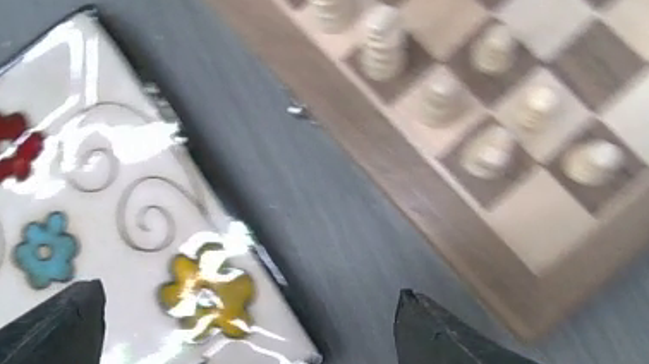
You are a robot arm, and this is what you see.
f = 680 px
In this image, the floral plate @ column 48, row 177 sits on the gripper's left.
From the look of it, the floral plate @ column 48, row 177 is 337 mm from the camera.
